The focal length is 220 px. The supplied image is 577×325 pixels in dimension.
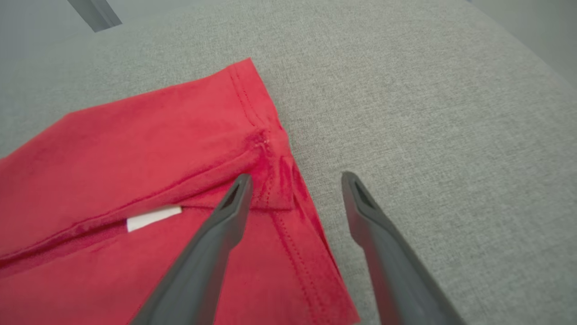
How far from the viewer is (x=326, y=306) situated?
3.98 inches

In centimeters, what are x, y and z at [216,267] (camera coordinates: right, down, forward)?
(-2.2, 3.3, 6.8)

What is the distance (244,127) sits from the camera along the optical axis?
0.443 feet

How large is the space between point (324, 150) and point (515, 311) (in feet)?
0.398

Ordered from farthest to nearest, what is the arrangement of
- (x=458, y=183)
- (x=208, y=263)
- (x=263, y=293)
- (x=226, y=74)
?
(x=226, y=74) > (x=458, y=183) > (x=263, y=293) > (x=208, y=263)

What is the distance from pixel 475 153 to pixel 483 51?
0.361 feet

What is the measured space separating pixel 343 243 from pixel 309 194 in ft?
0.100

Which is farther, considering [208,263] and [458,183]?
[458,183]

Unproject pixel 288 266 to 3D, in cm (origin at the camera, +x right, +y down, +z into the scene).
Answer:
(0.0, 5.1, 10.8)

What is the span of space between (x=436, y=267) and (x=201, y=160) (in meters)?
0.133

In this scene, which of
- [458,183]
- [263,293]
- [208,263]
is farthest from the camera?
[458,183]

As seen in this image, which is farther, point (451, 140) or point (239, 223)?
point (451, 140)

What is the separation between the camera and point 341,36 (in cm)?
19.2

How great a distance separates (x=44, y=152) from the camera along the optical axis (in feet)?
0.420

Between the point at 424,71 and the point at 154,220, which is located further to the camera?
the point at 424,71

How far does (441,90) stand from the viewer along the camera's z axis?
15.6 cm

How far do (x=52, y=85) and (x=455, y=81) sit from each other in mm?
343

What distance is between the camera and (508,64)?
0.557ft

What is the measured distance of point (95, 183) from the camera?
0.402 ft

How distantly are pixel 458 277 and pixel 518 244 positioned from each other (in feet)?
0.127

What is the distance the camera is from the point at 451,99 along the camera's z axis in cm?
15.2

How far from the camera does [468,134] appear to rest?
138 mm

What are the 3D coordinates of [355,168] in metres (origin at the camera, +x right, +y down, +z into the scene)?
(0.040, 0.004, 0.131)
